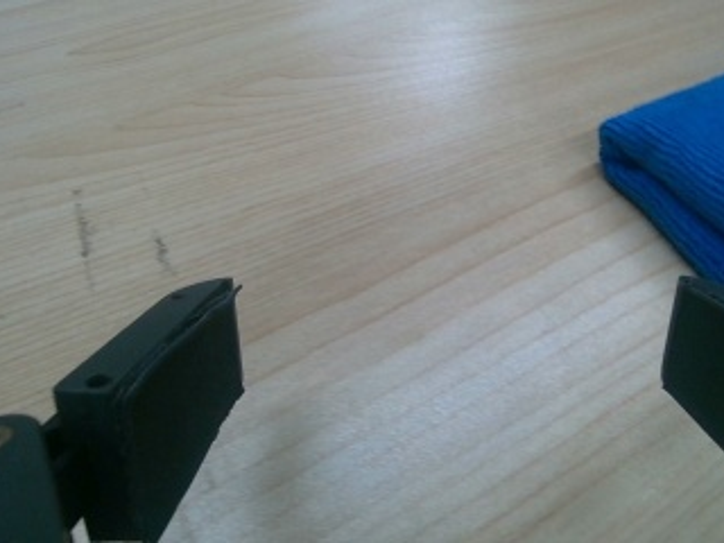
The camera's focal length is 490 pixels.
| camera-to-point at (x=152, y=483) distance (mm) | 68 |
| estimated 3D distance, the point at (x=134, y=492) to the point at (x=403, y=512) (mm) | 66 |
| less depth (the point at (x=516, y=87) vs the point at (x=134, y=492)) | point at (x=134, y=492) |
